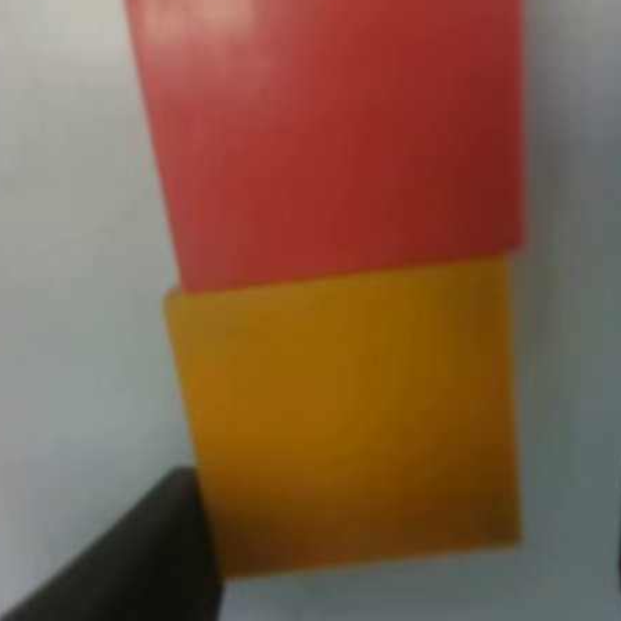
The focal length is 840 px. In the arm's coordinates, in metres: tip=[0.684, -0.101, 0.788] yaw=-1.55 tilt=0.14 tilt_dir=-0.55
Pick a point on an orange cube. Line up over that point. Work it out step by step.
Orange cube: at (354, 413)
Spot straight below the gripper: (401, 499)
Offset right in the image ~ -0.009 m
Offset up in the image ~ 0.021 m
Image right, in the arm's axes = (cos(yaw), sin(yaw)) = (cos(-1.55), sin(-1.55)) = (0.021, -1.000)
Image up, in the arm's axes = (-sin(yaw), cos(yaw)) = (1.000, 0.021)
Move = offset right * image right + offset up * image up = -0.009 * (0.021, -1.000) + 0.021 * (1.000, 0.021) = (0.021, 0.009) m
Target = tip + move = (0.684, -0.101) + (0.021, 0.009) = (0.705, -0.092) m
Length of the move = sqrt(0.021**2 + 0.009**2) = 0.023 m
Lined up before moving (within 0.02 m)? 0.023 >= 0.02, so no
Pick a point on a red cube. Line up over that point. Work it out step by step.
Red cube: at (326, 108)
Spot straight below the gripper: (401, 499)
Offset right in the image ~ -0.012 m
Offset up in the image ~ 0.055 m
Image right, in the arm's axes = (cos(yaw), sin(yaw)) = (cos(-1.55), sin(-1.55)) = (0.021, -1.000)
Image up, in the arm's axes = (-sin(yaw), cos(yaw)) = (1.000, 0.021)
Move = offset right * image right + offset up * image up = -0.012 * (0.021, -1.000) + 0.055 * (1.000, 0.021) = (0.055, 0.013) m
Target = tip + move = (0.684, -0.101) + (0.055, 0.013) = (0.739, -0.088) m
Length of the move = sqrt(0.055**2 + 0.013**2) = 0.057 m
Lined up before moving (within 0.02 m)? 0.057 >= 0.02, so no
